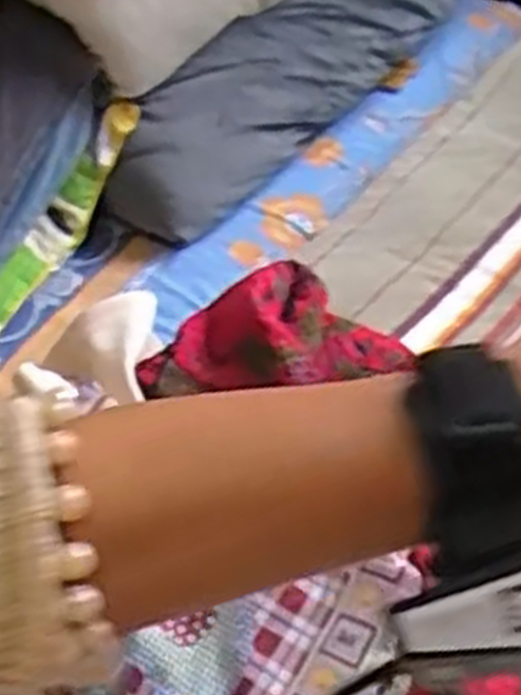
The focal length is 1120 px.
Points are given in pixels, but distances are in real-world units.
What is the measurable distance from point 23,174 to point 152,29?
21.8 centimetres

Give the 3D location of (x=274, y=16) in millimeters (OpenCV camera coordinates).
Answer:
(17, -389, 1285)

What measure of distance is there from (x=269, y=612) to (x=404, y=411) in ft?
2.058

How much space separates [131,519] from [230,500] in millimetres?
28

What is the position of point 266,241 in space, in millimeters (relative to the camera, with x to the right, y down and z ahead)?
(7, -125, 1307)

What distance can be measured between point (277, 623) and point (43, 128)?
0.572 m

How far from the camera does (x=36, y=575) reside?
0.302 meters

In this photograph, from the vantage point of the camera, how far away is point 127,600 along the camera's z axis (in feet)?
1.074

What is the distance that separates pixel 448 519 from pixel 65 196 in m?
0.983

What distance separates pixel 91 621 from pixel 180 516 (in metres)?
0.037

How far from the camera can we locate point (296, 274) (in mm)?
1168

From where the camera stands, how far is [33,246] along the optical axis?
126.3cm

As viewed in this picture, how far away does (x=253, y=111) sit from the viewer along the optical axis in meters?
1.269

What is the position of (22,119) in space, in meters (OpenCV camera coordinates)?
(-0.253, -0.242, 1.165)

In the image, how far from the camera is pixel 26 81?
116.9 centimetres

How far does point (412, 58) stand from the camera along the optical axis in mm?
1380

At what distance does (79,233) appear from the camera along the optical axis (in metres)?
1.289

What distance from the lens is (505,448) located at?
0.317m
